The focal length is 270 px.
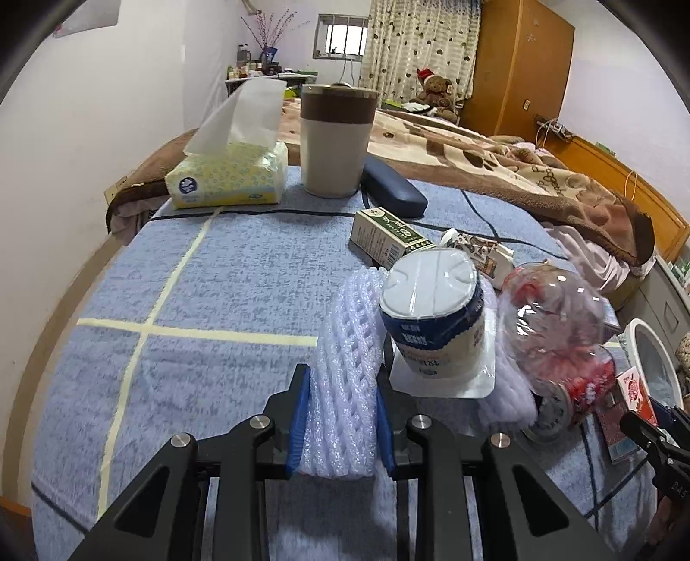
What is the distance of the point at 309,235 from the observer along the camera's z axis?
0.765ft

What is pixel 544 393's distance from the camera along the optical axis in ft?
0.358

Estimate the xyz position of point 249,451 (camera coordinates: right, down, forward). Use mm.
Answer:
(-26, 42, 63)

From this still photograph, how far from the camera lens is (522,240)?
0.288 metres

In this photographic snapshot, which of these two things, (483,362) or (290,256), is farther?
(290,256)

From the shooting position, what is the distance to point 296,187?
302mm

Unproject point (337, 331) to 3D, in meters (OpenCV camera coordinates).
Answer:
(-0.002, 0.013, 0.122)

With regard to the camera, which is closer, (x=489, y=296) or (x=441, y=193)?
(x=489, y=296)

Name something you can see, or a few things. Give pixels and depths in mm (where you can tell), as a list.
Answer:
- foam net (345,389)
- yogurt cup (433,319): 88 mm

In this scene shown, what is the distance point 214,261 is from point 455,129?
4.926 ft

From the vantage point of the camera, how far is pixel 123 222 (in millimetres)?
450

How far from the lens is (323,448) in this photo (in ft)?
0.285

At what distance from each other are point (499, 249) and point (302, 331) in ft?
0.631

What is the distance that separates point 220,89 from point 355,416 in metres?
2.390

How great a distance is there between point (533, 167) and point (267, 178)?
1050mm

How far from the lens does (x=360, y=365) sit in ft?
0.354

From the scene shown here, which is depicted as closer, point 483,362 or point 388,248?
point 483,362

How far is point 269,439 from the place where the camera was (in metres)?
0.073
